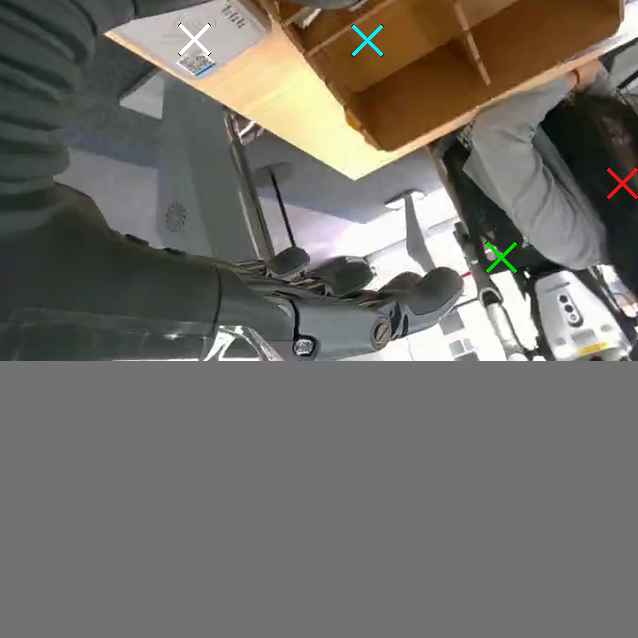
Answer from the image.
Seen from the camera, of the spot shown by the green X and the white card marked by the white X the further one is the spot shown by the green X.
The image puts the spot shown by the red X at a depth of 27 inches.
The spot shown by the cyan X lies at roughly 12 inches from the camera.
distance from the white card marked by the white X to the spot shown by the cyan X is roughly 5 inches
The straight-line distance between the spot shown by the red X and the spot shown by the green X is 16 inches.
